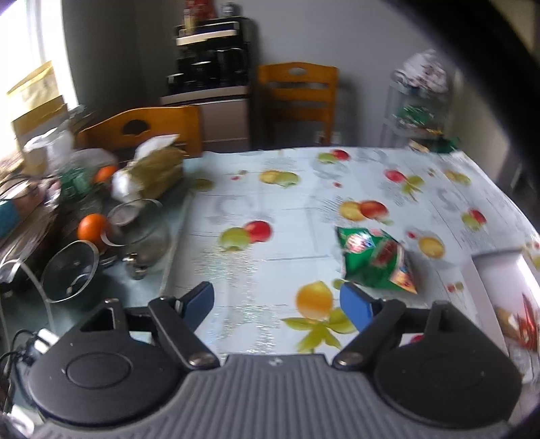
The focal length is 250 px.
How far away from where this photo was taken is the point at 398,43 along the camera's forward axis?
1045 millimetres

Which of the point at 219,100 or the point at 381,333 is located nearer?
the point at 381,333

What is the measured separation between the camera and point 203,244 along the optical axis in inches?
16.41

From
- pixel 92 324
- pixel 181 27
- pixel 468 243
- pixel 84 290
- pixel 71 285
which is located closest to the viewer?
pixel 92 324

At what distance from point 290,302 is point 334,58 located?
1.371 metres

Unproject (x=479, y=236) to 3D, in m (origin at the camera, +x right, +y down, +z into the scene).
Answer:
(0.443, 0.023, 0.405)

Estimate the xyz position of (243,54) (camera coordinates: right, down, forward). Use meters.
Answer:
(-0.153, -0.849, 1.026)

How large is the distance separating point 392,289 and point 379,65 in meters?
1.390

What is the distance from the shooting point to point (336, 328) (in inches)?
12.07

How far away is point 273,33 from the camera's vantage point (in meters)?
1.072

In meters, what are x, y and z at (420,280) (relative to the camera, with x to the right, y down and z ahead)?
(0.237, 0.089, 0.349)

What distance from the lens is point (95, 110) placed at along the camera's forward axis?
2.688 ft

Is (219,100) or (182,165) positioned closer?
(182,165)

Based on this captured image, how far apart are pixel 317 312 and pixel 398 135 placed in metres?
1.386

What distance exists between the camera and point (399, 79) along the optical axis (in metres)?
1.111

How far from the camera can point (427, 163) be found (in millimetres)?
611

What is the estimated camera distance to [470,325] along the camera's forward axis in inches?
2.48

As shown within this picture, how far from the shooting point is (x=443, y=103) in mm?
1130

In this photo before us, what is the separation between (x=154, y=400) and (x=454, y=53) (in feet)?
6.412

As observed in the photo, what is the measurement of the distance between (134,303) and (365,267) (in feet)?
1.122

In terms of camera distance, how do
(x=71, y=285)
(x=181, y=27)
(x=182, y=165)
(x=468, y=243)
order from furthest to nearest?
(x=181, y=27) > (x=182, y=165) > (x=468, y=243) > (x=71, y=285)

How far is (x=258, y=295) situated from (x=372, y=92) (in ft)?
4.734

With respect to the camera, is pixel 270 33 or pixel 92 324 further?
pixel 270 33
